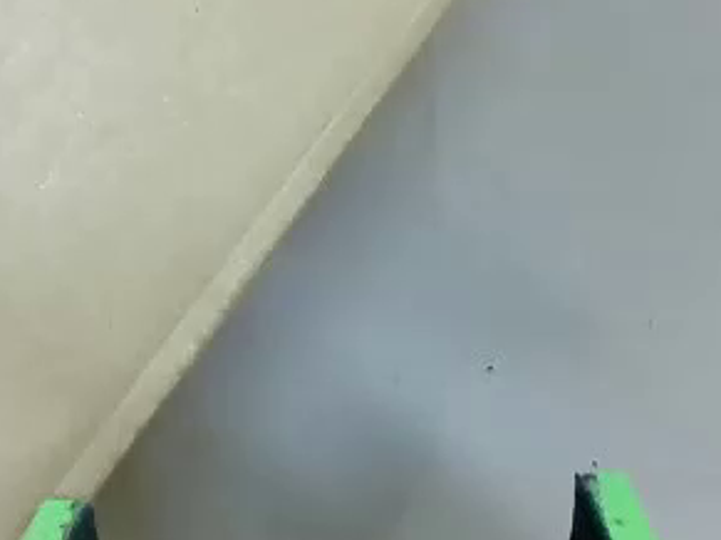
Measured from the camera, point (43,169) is 13.9 cm away.
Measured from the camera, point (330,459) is 25.9 cm away.
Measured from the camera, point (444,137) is 27.9 cm away.
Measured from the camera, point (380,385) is 26.4 cm away.
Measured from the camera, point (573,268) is 28.2 cm away.
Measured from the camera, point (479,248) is 27.6 cm away.
